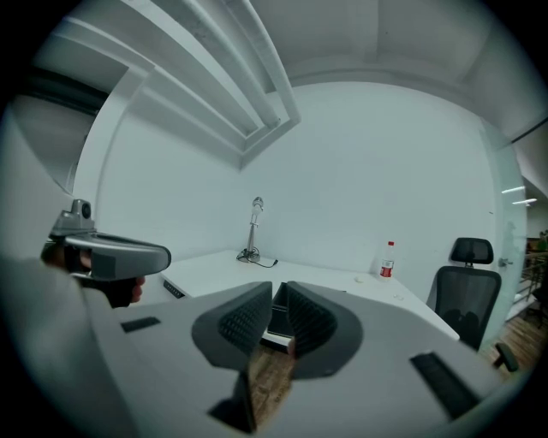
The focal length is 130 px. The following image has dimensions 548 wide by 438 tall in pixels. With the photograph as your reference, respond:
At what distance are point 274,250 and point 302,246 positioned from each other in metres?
0.21

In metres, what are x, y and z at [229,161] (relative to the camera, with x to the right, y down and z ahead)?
(-0.397, -0.476, 1.016)

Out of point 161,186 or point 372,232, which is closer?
point 161,186

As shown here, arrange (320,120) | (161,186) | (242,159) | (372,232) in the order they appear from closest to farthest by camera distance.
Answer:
1. (161,186)
2. (372,232)
3. (320,120)
4. (242,159)

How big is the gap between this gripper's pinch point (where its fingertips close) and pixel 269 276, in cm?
57.4

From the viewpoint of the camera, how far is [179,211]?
657 mm

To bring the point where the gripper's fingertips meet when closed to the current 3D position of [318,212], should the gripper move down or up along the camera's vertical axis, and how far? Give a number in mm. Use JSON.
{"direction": "up", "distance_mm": 83}

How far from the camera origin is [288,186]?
3.070 ft

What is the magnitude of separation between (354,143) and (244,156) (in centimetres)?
92.9

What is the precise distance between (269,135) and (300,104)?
421 mm

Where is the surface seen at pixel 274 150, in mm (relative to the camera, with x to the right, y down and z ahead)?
(-17, -561, 1009)

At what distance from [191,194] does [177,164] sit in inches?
7.93

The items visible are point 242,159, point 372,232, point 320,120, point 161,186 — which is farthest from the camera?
point 242,159

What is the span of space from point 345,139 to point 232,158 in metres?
0.92

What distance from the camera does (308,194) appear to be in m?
0.87

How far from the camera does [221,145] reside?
2.987 feet

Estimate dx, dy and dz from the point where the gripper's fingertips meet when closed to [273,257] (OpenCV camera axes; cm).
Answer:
(-1.4, 24.6, 82.9)

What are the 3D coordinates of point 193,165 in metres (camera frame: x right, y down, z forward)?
(-0.536, -0.332, 0.714)

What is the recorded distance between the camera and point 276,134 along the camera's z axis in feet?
3.33

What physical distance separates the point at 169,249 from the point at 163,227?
5.23 inches

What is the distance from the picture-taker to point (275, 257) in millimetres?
931

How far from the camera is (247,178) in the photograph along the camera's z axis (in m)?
1.09

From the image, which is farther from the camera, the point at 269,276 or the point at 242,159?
the point at 242,159

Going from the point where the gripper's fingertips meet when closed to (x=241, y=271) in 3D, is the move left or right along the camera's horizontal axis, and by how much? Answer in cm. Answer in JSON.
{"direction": "left", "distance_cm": 18.1}

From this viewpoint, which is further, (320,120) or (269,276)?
(320,120)

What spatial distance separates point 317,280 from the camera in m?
0.61

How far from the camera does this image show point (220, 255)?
851mm
